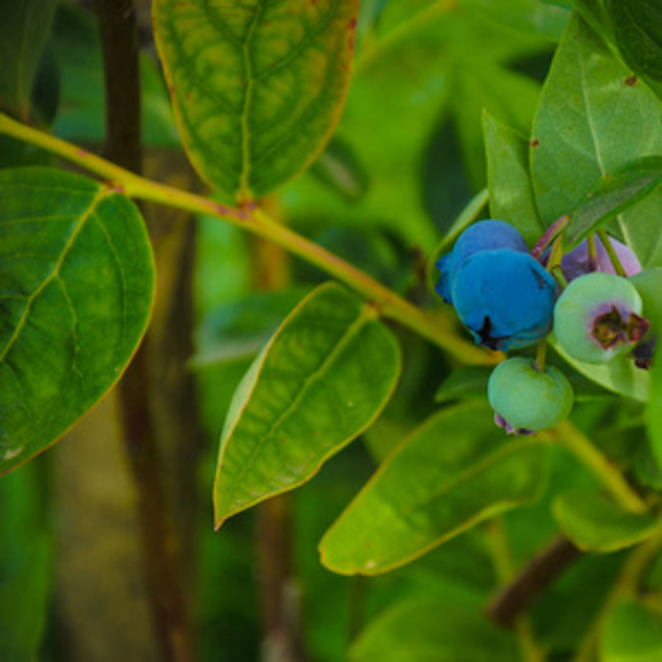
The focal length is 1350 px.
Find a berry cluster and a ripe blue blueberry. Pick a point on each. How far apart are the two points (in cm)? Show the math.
Berry cluster: at (543, 307), depth: about 17.7 cm
Ripe blue blueberry: at (504, 299), depth: about 17.2 cm
Gap in the image plane: about 0.5 cm
Depth gap = 17.7 - 17.2 = 0.5 cm
Total distance = sqrt(gap in the image plane^2 + depth gap^2) = sqrt(0.5^2 + 0.5^2) = 0.7 cm
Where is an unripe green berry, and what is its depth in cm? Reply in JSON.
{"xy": [599, 318], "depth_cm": 16.8}
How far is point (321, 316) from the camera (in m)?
0.214
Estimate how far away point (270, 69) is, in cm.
19.9
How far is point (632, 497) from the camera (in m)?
0.248
